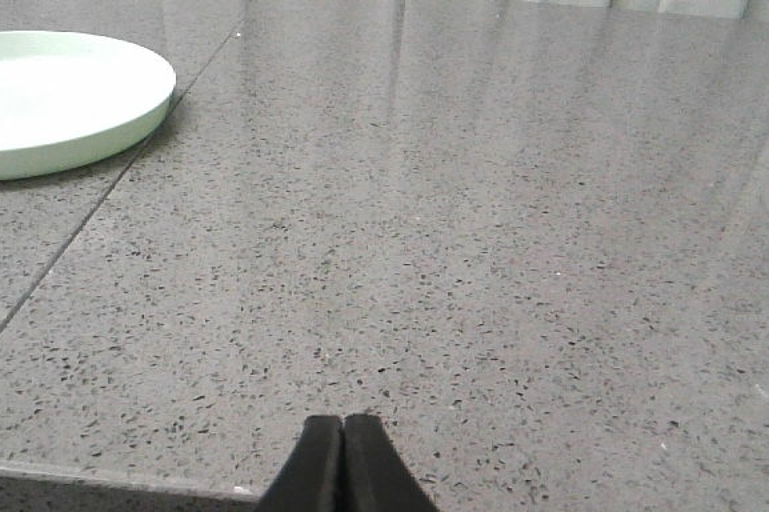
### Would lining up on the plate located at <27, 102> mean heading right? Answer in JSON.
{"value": false}

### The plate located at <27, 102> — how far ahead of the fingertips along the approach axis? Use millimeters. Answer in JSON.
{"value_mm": 311}

